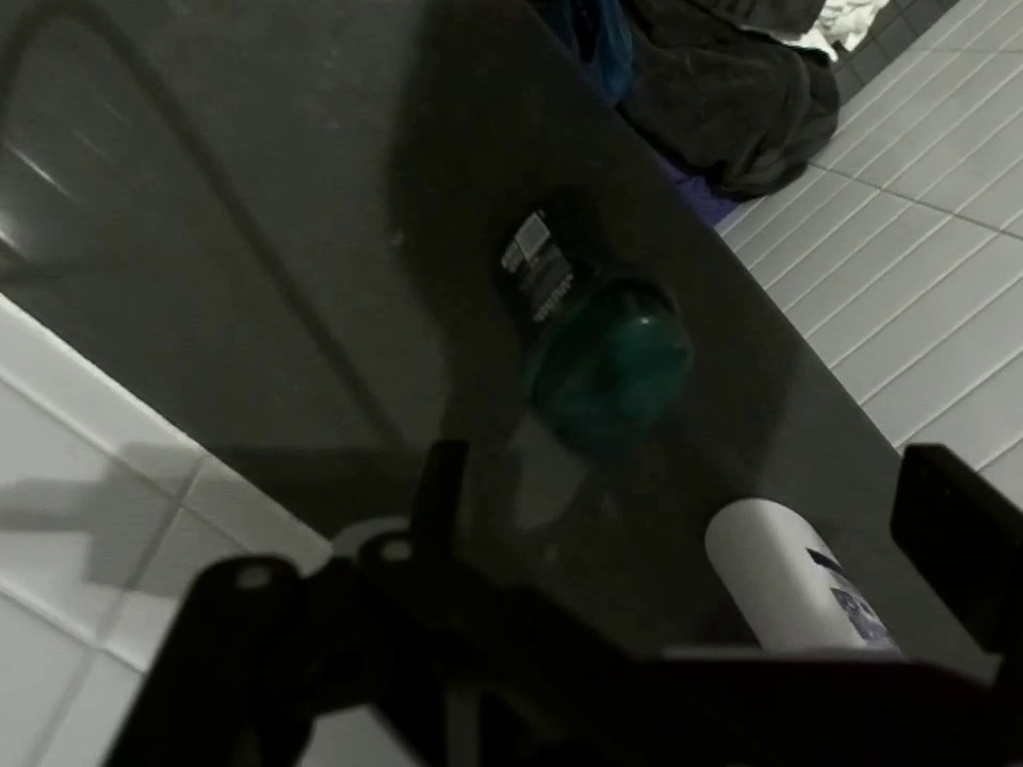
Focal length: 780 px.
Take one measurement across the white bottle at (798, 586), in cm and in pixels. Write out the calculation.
Actual span ~ 4.8 cm
Edge pixels: (749, 623), (836, 560)
Span in the image = sqrt((836 - 749)**2 + (623 - 560)**2) = 107 px
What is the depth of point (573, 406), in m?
0.186
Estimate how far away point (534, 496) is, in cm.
35.7
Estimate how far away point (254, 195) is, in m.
0.288
